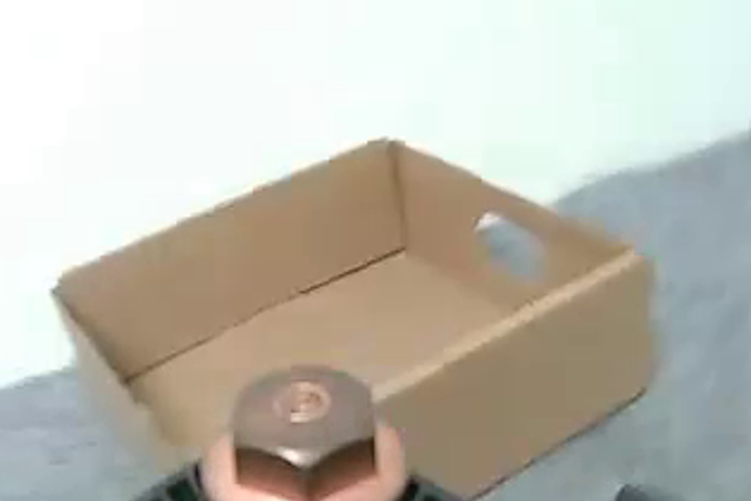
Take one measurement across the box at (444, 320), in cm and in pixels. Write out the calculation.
Real size ≈ 25.9 cm
Edge pixels: (64, 276), (651, 345)
Size in pixels = √((651 - 64)² + (345 - 276)²) = 591 px
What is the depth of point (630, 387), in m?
0.43
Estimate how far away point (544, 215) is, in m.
0.47
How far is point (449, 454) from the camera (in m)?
0.39
